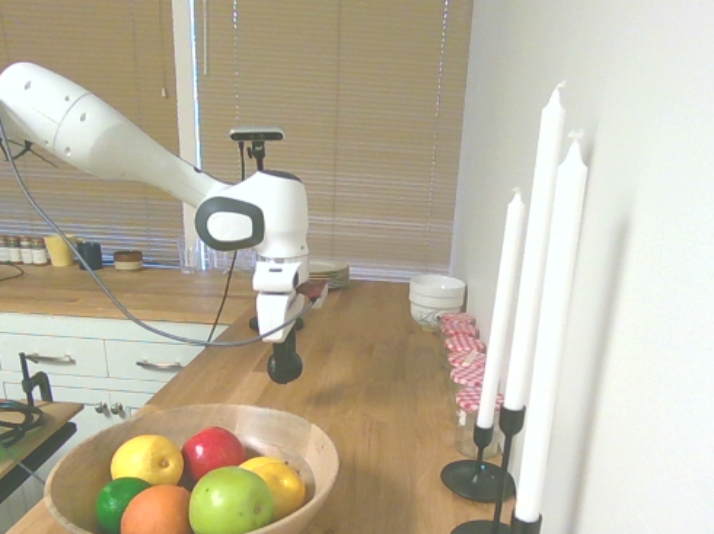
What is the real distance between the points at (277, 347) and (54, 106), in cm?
47.0
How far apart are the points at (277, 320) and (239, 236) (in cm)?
14.2
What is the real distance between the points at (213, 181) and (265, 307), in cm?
26.6
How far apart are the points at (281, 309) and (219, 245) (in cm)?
14.0
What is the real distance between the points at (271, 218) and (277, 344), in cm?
20.6
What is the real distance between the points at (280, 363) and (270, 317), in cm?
11.6
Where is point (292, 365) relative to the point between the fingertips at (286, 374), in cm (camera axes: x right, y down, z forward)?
0.8, -1.5, 2.0
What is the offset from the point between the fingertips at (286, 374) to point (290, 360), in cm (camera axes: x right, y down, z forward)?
0.6, -2.6, 1.6
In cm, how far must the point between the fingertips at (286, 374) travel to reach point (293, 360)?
3.2
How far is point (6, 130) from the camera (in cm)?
81.8
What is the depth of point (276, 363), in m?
0.973
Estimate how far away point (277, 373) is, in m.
0.984
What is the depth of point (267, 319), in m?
0.883
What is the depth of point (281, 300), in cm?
87.9
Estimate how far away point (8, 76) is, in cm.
78.9
